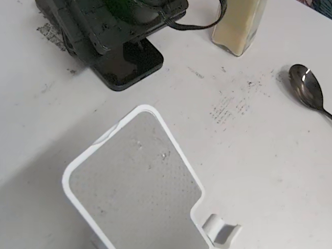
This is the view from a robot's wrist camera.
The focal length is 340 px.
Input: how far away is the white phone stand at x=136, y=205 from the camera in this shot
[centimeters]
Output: Close to 18.5 cm.
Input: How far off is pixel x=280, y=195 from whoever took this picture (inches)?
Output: About 12.1 in.
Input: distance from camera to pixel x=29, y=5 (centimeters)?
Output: Somewhere near 42.4 cm.
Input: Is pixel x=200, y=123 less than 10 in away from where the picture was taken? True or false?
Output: False
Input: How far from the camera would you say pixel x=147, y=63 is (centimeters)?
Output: That's 38.2 cm.
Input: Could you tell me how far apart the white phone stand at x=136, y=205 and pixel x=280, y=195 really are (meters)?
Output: The distance is about 0.174 m.
